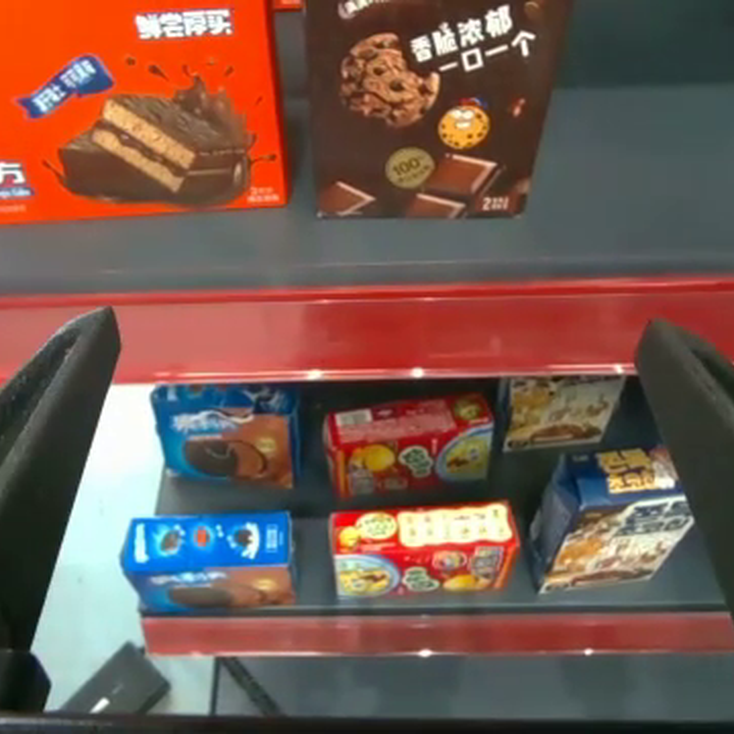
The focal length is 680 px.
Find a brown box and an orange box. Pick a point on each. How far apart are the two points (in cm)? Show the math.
Brown box: at (431, 68), depth ≈ 23.1 cm
Orange box: at (35, 111), depth ≈ 25.7 cm
Offset in the image plane ≈ 14.6 cm
Depth offset = 25.7 - 23.1 = 2.6 cm
Total distance = sqrt(offset in the image plane^2 + depth offset^2) = sqrt(14.6^2 + 2.6^2) = 14.8 cm
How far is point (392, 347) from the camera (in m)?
0.271
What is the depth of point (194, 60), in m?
0.245
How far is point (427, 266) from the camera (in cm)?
26.3
